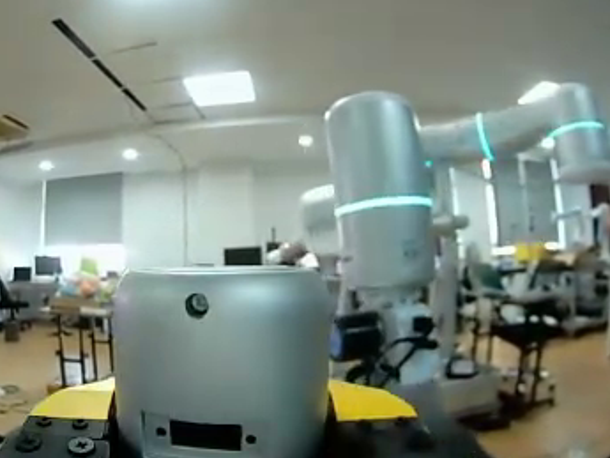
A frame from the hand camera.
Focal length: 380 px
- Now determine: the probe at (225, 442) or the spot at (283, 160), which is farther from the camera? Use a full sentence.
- Measured from the camera, the farther of the probe at (225, 442) and the spot at (283, 160) is the spot at (283, 160).
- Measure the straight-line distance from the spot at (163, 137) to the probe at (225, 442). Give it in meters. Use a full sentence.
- Measured point to point, the spot at (163, 137) and the probe at (225, 442) are 4.549 m apart.
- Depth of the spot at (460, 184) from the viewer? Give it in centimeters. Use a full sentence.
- Looking through the camera, the spot at (460, 184) is about 469.9 cm away.
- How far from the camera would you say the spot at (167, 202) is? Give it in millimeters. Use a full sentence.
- The spot at (167, 202) has a depth from the camera of 5054 mm.
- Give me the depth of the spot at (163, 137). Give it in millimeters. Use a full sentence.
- The spot at (163, 137) has a depth from the camera of 4148 mm.
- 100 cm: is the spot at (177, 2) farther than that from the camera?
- yes
